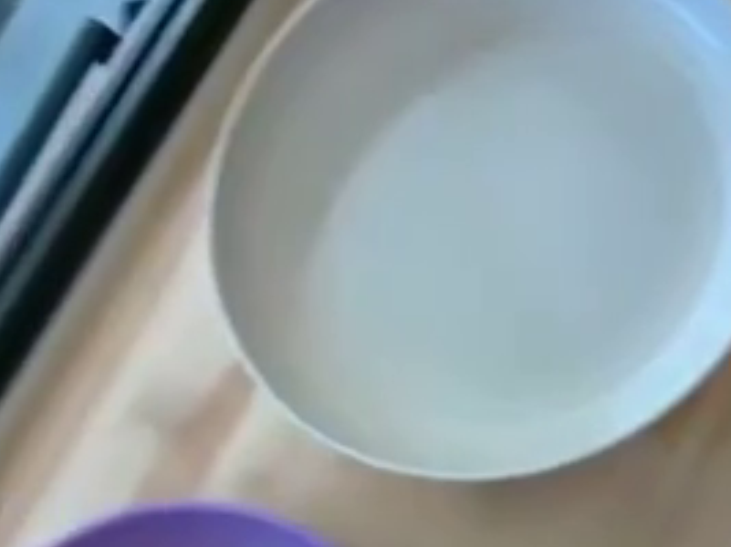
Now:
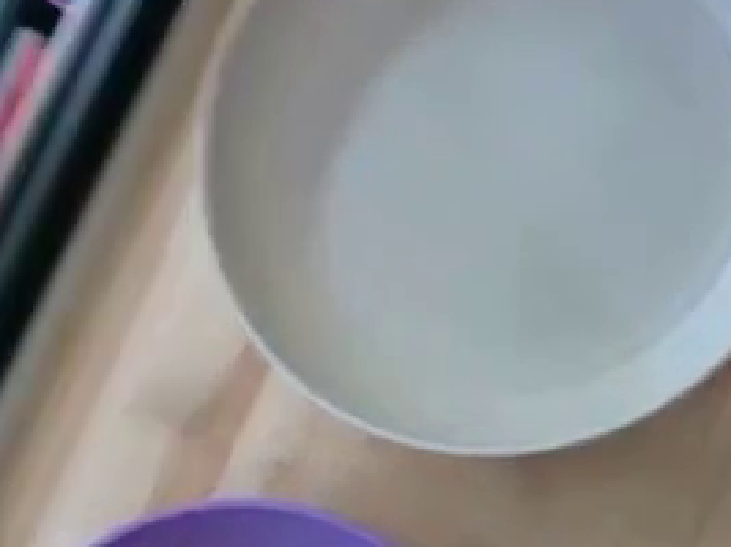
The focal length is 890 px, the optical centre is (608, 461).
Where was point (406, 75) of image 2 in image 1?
[411, 125]
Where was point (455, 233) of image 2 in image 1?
[441, 272]
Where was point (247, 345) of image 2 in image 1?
[237, 362]
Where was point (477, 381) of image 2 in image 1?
[447, 410]
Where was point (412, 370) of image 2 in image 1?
[387, 395]
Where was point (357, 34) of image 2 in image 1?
[369, 85]
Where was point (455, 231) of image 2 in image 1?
[441, 270]
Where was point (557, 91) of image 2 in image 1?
[546, 149]
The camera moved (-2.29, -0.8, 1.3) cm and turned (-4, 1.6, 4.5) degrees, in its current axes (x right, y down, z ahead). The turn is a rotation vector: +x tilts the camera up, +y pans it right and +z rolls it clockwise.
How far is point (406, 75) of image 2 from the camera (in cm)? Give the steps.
Same point in image 1: (411, 125)
Lens distortion: small
With the camera's turn undone = (411, 125) rotated by (4, -1.6, -4.5) degrees = (349, 68)
Disparity in x = 349 - 406 = -57 px
Pixels from centre = 349 - 608 = -259 px
Depth = (focal length * move right - pixels from centre * move ahead) / disparity = (890 * (-2.29) - (-259) * 1.3) / (-57) = (-2038.1 - (-336.7)) / (-57) = -1701.4 / (-57) = 29.8 cm
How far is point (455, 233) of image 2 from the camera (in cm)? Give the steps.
Same point in image 1: (441, 272)
Lens distortion: small
With the camera's turn undone = (441, 272) rotated by (4, -1.6, -4.5) degrees = (395, 220)
Disparity in x = 395 - 455 = -60 px
Pixels from centre = 395 - 608 = -213 px
Depth = (focal length * move right - pixels from centre * move ahead) / disparity = (890 * (-2.29) - (-213) * 1.3) / (-60) = (-2038.1 - (-276.9)) / (-60) = -1761.2 / (-60) = 29.4 cm
